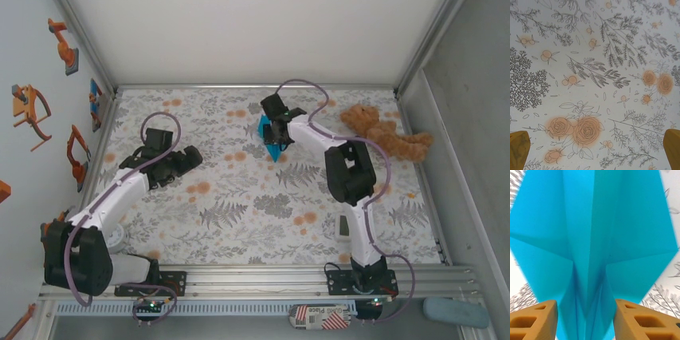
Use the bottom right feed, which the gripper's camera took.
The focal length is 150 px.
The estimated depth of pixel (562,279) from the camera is 110mm.
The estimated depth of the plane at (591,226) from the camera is 103mm.
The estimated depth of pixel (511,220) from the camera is 105mm.
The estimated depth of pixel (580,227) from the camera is 107mm.
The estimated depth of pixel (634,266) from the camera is 123mm.
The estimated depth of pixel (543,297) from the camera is 105mm.
